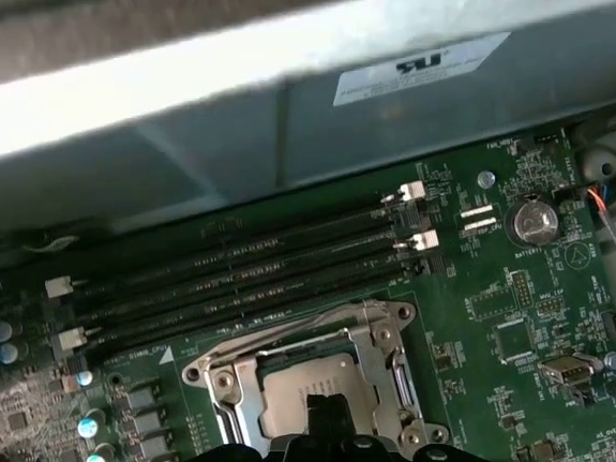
**Tell me the distance from the viewpoint to the point at (198, 328). (Unit: metres) Use a full sentence.**
Seen from the camera, the point at (198, 328) lies at a depth of 0.177 meters.

**Looking at this photo, what's the depth of the silvery cpu cover @ (381, 349)? (Unit: metres) Use a full sentence.**
The camera is separated from the silvery cpu cover @ (381, 349) by 0.178 meters.

**For the point at (419, 32) and the thin metal lever @ (299, 342), which is farther from the camera? Use a full sentence.**
Of the point at (419, 32) and the thin metal lever @ (299, 342), the one sitting further away is the thin metal lever @ (299, 342).

